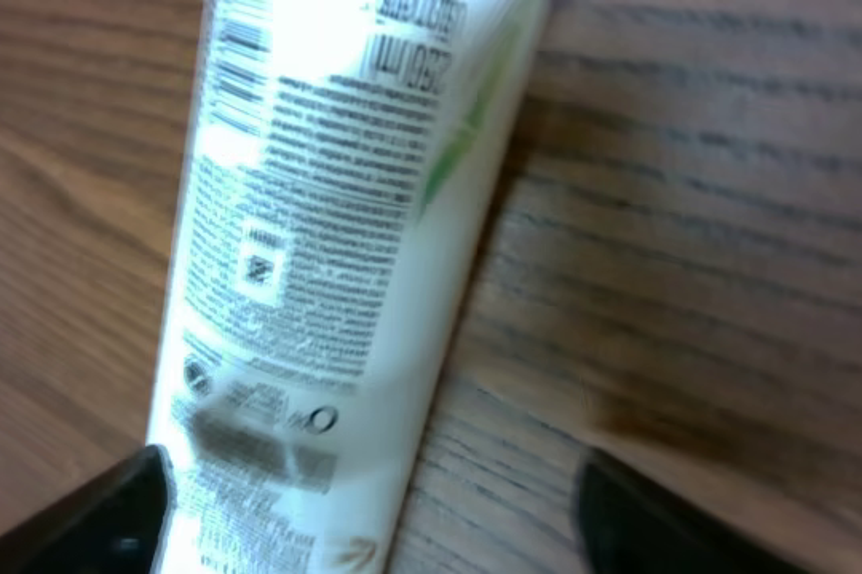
The lateral move that lines the hand up with the barcode at (241, 55) is 2cm left.
Getting the fingertips onto the tube at (359, 93) requires moving 0cm left, 7cm up and 0cm forward.
To point right at the barcode at (241, 55), the image-frame shift for the gripper is up.
